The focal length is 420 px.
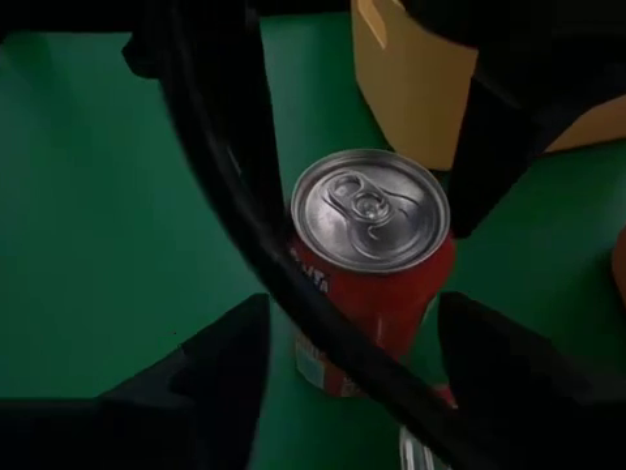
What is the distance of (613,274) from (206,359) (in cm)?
28.0

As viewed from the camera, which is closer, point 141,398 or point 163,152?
point 141,398

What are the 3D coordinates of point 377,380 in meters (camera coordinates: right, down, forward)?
(0.012, 0.027, 0.080)

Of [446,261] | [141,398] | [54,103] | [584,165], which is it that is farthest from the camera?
[54,103]

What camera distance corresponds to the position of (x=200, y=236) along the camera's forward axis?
0.285 metres

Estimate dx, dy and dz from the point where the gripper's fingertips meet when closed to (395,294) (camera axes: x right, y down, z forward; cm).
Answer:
(1.9, 0.0, 3.1)

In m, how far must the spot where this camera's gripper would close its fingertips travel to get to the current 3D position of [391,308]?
0.039

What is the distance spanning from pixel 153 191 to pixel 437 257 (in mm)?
235

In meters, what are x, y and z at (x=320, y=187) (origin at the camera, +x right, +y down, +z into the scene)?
(0.003, -0.017, 0.155)

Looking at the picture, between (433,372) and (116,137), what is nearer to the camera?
(433,372)

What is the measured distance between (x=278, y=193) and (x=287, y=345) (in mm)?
126

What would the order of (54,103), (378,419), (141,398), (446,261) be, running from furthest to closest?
(54,103)
(378,419)
(446,261)
(141,398)

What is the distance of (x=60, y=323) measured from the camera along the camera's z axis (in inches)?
9.76

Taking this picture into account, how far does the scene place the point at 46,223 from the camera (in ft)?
0.956

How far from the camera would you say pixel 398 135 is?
306 millimetres

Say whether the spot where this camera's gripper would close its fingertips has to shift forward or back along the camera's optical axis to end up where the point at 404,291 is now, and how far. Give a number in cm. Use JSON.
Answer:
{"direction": "forward", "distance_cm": 3.1}

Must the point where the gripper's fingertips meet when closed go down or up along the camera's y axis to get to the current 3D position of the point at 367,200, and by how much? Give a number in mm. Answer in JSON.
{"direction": "up", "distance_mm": 31}

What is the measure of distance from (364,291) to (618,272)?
200 mm

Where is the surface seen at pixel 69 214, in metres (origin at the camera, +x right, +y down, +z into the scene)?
(-0.173, -0.014, 0.296)

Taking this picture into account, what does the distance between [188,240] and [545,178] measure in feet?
0.865

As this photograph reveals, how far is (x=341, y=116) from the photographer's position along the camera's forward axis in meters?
0.359

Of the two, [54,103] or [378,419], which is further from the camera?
[54,103]

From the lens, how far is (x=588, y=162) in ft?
1.073

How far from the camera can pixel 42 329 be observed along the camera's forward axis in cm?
24.5

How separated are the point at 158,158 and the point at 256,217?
11.00 inches

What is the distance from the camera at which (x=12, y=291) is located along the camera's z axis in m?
0.259

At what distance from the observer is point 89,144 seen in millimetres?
339
